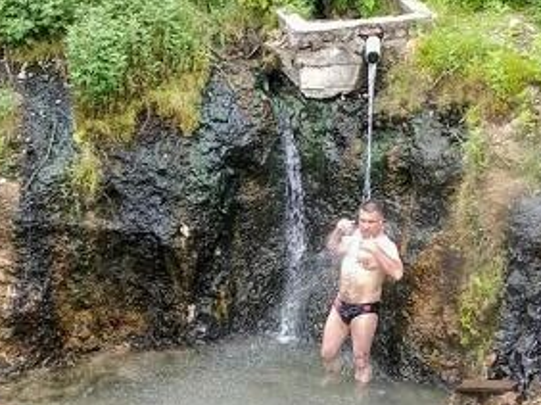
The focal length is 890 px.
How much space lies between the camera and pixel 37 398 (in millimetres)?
7665

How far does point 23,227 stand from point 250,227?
211 centimetres

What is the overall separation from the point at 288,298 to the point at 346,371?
107 cm

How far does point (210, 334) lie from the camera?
27.8 feet

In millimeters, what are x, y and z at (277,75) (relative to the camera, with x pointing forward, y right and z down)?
(8707, 65, -1215)

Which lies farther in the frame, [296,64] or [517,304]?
[296,64]

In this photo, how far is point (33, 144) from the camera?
8.33 m

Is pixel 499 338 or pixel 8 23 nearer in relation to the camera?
pixel 499 338

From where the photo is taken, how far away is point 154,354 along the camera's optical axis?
8.28 m

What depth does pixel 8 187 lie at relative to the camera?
826cm

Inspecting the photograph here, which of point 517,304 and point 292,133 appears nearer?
point 517,304

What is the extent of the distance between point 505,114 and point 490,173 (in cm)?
54

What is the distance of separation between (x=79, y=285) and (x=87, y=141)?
1342 mm

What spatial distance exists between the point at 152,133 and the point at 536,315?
12.4ft

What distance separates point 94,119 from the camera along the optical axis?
828cm

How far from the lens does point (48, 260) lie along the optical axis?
8.26 metres

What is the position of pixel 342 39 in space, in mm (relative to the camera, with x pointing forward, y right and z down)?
(8243, 657, -1480)

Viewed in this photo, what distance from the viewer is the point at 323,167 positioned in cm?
846

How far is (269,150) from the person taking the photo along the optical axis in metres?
8.50

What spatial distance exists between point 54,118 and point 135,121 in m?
0.78

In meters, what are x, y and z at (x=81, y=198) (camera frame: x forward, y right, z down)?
(8.23, -1.74, -0.03)
